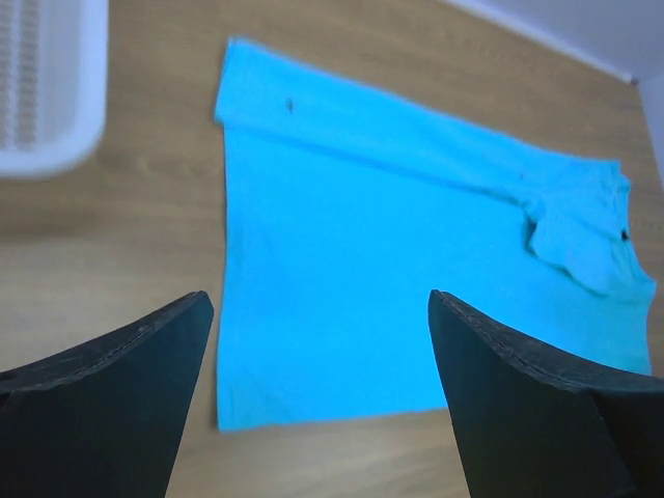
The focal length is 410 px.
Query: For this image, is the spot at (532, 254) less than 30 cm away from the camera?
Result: nope
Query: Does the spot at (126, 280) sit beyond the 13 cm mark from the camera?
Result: yep
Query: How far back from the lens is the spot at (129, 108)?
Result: roughly 31.8 cm
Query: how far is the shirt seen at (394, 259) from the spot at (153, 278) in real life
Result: roughly 22.0 cm
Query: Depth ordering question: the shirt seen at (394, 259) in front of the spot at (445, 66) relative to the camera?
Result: yep
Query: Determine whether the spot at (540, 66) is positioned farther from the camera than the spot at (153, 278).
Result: yep
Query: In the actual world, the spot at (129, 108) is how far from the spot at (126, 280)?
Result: roughly 13.8 cm
